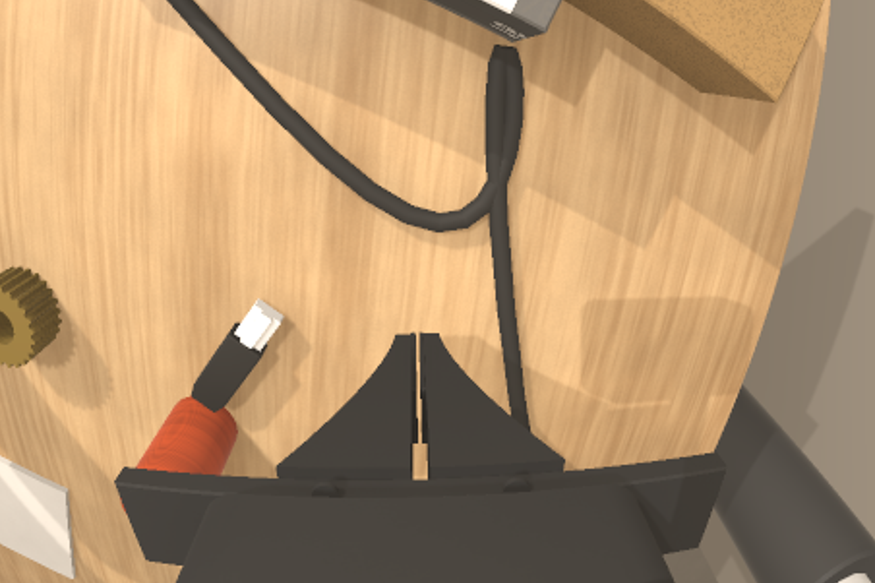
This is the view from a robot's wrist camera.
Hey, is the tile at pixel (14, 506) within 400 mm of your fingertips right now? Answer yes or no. yes
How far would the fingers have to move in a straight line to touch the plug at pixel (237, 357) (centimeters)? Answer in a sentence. Distance from the claw tips to the plug at pixel (237, 357) is estimated at 7.3 cm.
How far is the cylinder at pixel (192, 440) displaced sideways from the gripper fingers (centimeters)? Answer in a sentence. The left-right offset of the cylinder at pixel (192, 440) with respect to the end effector is 8.4 cm left.
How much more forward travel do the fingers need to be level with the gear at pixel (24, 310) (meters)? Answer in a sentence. The gear at pixel (24, 310) lies ahead of the gripper tips, along the gripper axis, by 0.017 m.
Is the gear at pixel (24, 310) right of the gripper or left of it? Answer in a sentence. Relative to my fingers, the gear at pixel (24, 310) is on my left.
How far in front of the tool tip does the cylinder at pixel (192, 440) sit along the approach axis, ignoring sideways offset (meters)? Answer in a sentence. The cylinder at pixel (192, 440) lies ahead of the gripper tips, along the gripper axis, by 0.011 m.
